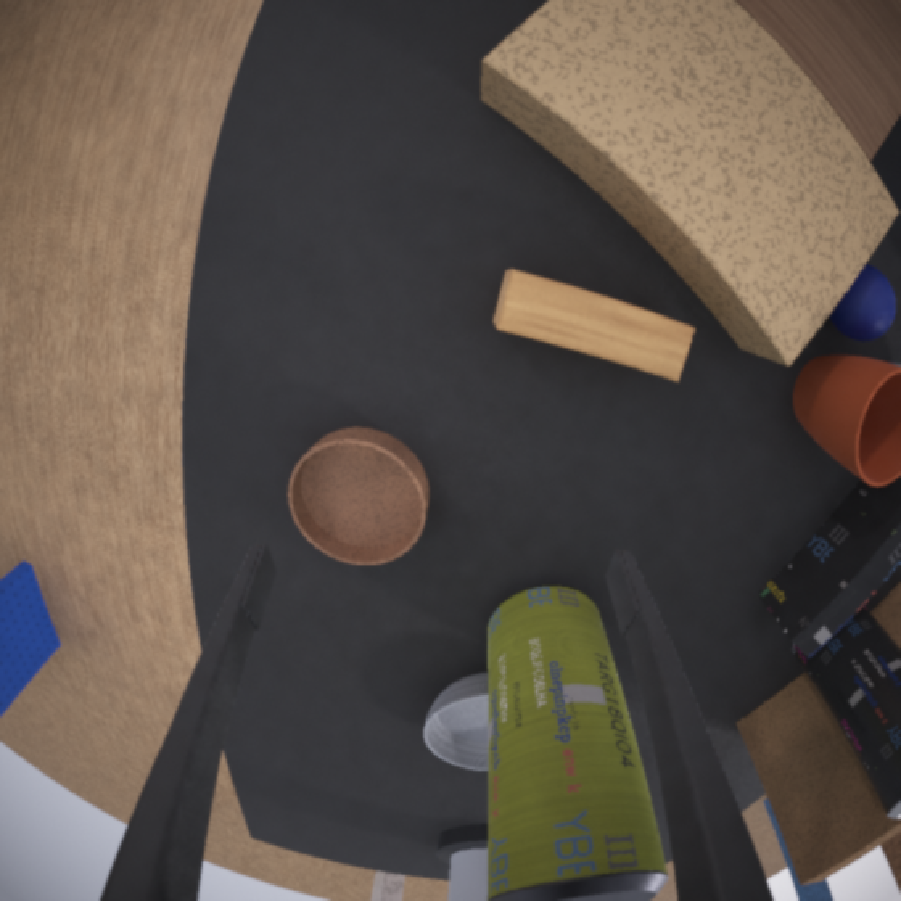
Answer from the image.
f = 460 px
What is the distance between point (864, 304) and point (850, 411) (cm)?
around 4 centimetres

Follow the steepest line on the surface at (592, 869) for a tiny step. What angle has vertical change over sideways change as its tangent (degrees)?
around 88°

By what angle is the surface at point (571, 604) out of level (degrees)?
around 90°

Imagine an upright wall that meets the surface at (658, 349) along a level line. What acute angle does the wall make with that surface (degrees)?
around 90°

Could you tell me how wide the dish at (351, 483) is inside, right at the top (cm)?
around 5 centimetres

